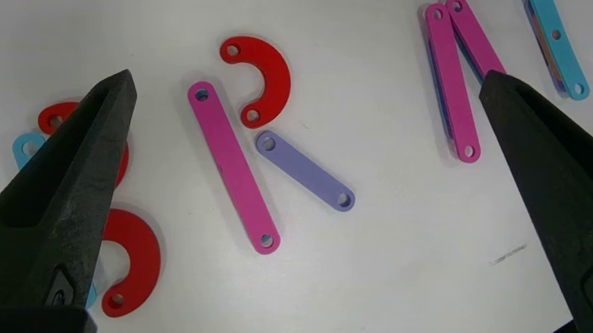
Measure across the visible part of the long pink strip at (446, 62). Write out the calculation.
Real size ≈ 12.9 cm
Endpoints: (433, 4), (469, 162)
Size in the image = √((469 - 433)² + (162 - 4)²) = 162 px
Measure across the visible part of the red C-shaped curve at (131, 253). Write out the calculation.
Real size ≈ 6.5 cm
Endpoints: (130, 312), (132, 213)
Size in the image = √((132 - 130)² + (312 - 213)²) = 99 px
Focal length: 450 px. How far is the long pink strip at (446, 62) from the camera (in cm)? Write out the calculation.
Distance = focal length × real size / size in the image = 450 × 12.9 / 162 = 35.8 cm
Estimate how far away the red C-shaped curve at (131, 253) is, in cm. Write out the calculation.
Distance = focal length × real size / size in the image = 450 × 6.5 / 99 = 29.5 cm
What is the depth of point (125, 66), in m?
0.32
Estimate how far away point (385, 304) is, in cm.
33.7
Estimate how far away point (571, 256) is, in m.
0.09
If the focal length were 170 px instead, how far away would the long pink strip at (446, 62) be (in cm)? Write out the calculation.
Distance = focal length × real size / size in the image = 170 × 12.9 / 162 = 13.5 cm
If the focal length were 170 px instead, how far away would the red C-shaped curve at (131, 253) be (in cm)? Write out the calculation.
Distance = focal length × real size / size in the image = 170 × 6.5 / 99 = 11.2 cm
